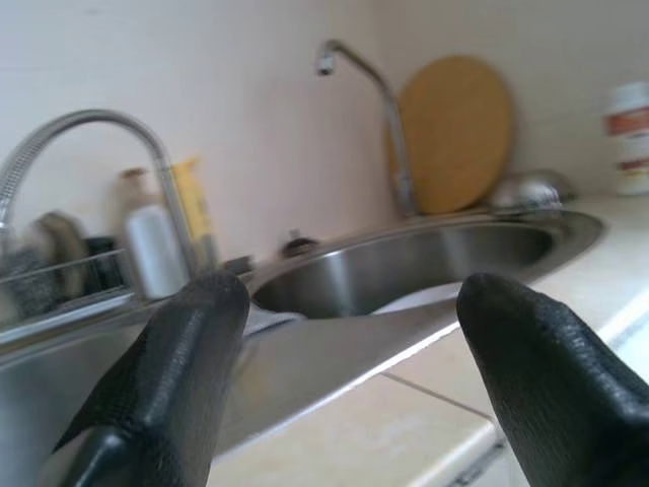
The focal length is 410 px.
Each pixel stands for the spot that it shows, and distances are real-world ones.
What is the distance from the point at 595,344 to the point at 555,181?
1.992 ft

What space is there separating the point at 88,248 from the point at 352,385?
45.4 centimetres

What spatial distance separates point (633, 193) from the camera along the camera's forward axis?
20.02 inches

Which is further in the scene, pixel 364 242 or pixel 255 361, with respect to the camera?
pixel 364 242

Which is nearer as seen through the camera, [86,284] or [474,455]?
[474,455]

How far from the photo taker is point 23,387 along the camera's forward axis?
45.3 centimetres

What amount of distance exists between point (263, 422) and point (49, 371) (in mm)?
385

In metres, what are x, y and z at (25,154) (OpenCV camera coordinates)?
(-0.291, -0.085, 0.397)

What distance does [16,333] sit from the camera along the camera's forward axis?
48.5 cm

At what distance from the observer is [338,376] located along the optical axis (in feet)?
0.79

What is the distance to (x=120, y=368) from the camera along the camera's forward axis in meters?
0.06

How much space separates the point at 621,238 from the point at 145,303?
1.815 ft

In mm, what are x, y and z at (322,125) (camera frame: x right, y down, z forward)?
(-9, -222, 780)

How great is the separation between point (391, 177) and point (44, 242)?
601 millimetres

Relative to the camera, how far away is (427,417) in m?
0.18

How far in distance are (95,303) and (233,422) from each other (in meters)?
0.40

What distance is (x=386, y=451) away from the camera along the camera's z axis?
0.17m

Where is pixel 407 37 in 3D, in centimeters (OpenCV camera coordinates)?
(15.5, -40.2, 80.3)

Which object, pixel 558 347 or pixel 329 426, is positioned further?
pixel 329 426

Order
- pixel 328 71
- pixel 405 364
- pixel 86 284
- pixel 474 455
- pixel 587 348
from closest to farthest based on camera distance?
pixel 587 348 < pixel 474 455 < pixel 405 364 < pixel 86 284 < pixel 328 71

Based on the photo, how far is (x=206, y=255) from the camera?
0.53 m

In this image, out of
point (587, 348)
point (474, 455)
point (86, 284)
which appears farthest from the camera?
point (86, 284)

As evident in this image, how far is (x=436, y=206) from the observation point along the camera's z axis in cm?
77.4
